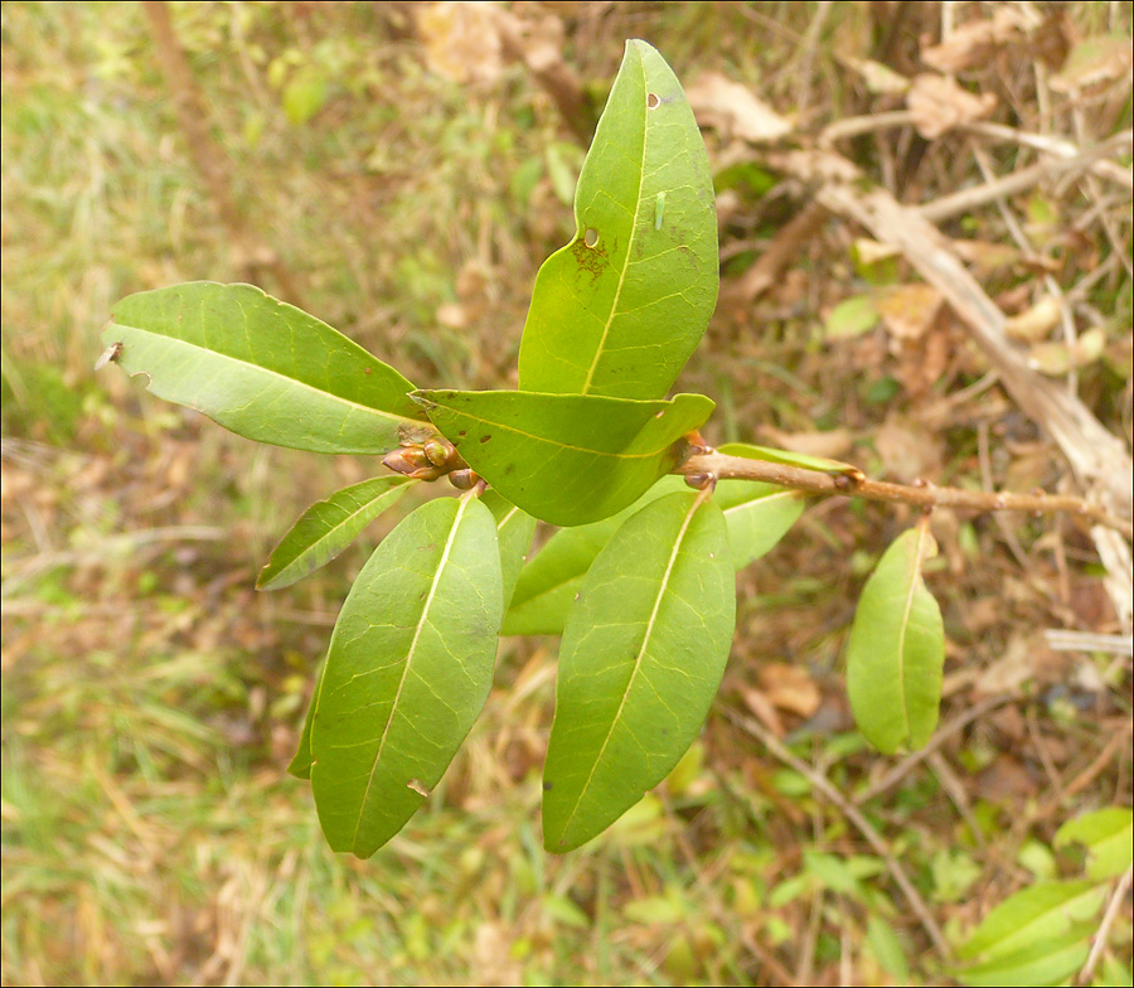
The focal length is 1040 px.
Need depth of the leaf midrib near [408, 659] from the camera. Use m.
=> 0.16 m.
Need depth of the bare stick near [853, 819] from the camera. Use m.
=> 0.40 m.
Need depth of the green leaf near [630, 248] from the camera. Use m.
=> 0.17 m.
